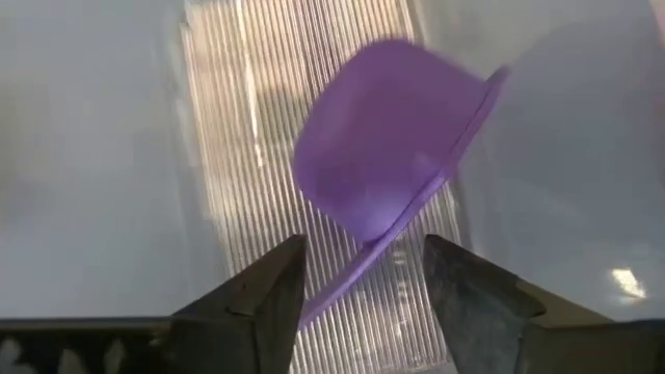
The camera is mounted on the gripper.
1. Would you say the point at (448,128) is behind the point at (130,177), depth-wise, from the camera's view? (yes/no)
no
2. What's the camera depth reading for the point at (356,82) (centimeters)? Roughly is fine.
11
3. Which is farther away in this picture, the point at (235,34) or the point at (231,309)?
point at (235,34)
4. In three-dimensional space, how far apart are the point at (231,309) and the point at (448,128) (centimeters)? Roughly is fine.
8
